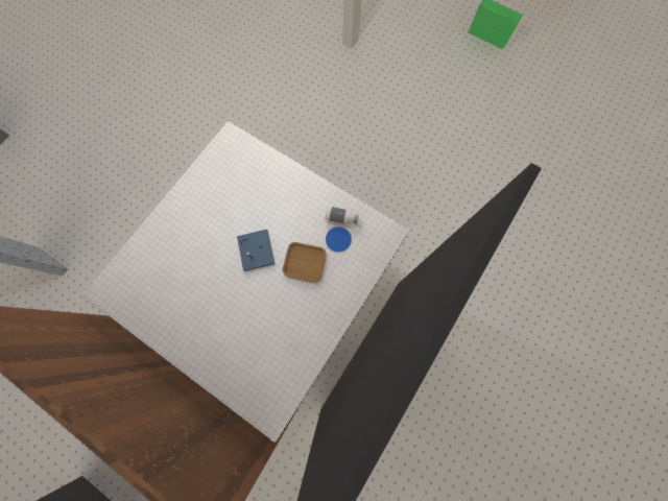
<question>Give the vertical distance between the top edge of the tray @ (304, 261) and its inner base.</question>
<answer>Around 1.2 cm.</answer>
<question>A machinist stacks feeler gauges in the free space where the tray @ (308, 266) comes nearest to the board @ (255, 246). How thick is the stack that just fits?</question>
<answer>Around 3.2 cm.</answer>
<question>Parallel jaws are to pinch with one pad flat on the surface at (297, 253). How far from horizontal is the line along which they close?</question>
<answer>Around 90°.</answer>
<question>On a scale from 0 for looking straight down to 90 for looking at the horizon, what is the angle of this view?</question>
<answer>Around 14°.</answer>
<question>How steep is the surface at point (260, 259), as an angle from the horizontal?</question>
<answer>Around 1°.</answer>
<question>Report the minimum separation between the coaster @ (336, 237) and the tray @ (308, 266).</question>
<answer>Around 1.7 cm.</answer>
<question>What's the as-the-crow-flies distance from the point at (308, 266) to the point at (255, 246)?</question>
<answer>Around 19.1 cm.</answer>
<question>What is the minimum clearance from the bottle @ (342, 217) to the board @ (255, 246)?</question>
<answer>Around 19.8 cm.</answer>
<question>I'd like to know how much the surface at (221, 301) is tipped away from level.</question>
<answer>Around 0°.</answer>
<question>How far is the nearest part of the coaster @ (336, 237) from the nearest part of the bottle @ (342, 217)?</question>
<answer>Around 1.3 cm.</answer>
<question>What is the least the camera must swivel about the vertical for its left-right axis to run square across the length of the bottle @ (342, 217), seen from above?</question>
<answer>Around 73°.</answer>
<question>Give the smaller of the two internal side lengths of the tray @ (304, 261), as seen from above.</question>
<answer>Around 10.3 cm.</answer>
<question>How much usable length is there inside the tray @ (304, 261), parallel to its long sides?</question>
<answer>Around 11.5 cm.</answer>
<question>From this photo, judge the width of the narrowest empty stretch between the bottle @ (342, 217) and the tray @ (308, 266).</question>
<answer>Around 9.6 cm.</answer>
